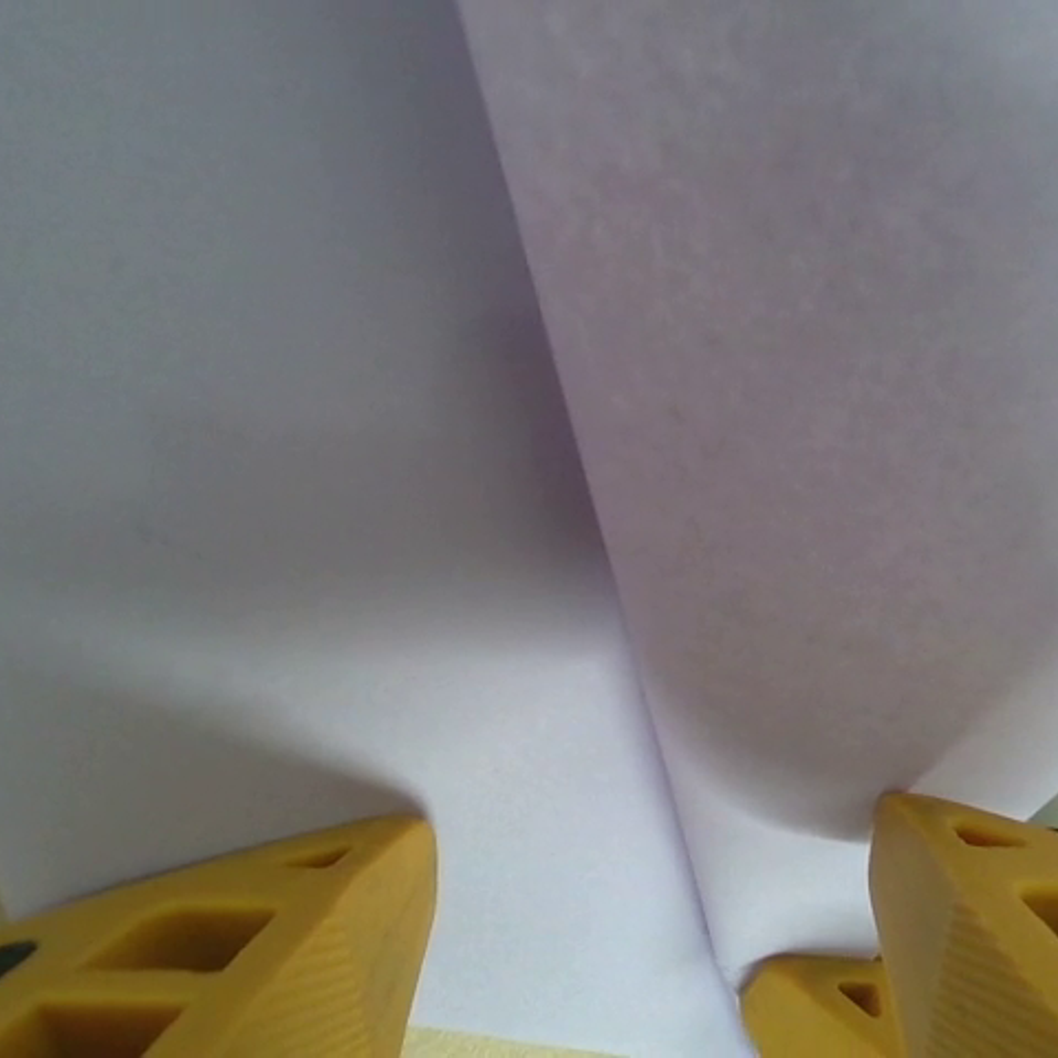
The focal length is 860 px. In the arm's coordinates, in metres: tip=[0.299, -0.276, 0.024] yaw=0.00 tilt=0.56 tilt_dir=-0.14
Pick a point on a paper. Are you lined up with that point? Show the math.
Paper: at (847, 254)
Where the gripper would land: (587, 771)
Offset right in the picture ≈ 0.023 m
Offset up in the picture ≈ 0.059 m
Picture right, in the arm's axes = (cos(yaw), sin(yaw)) = (cos(0.00), sin(0.00)) = (1.000, 0.000)
Picture up, in the arm's axes = (-sin(yaw), cos(yaw)) = (0.000, 1.000)
Move = offset right × picture right + offset up × picture up = 0.023 × (1.000, 0.000) + 0.059 × (0.000, 1.000) = (0.023, 0.059) m
New position = tip + move = (0.299, -0.276) + (0.023, 0.059) = (0.322, -0.217) m
Length of the move = √(0.023² + 0.059²) = 0.063 m
Lined up (within 0.02 m)? 0.063 ≥ 0.02, so no
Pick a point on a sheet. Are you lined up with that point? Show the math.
Sheet: at (274, 578)
Where the gripper would land: (587, 771)
Offset right in the picture ≈ -0.028 m
Offset up in the picture ≈ 0.037 m
Picture right, in the arm's axes = (cos(yaw), sin(yaw)) = (cos(0.00), sin(0.00)) = (1.000, 0.000)
Picture up, in the arm's axes = (-sin(yaw), cos(yaw)) = (0.000, 1.000)
Move = offset right × picture right + offset up × picture up = -0.028 × (1.000, 0.000) + 0.037 × (0.000, 1.000) = (-0.028, 0.037) m
New position = tip + move = (0.299, -0.276) + (-0.028, 0.037) = (0.271, -0.239) m
Length of the move = √((-0.028)² + 0.037²) = 0.046 m
Lined up (within 0.02 m)? 0.046 ≥ 0.02, so no
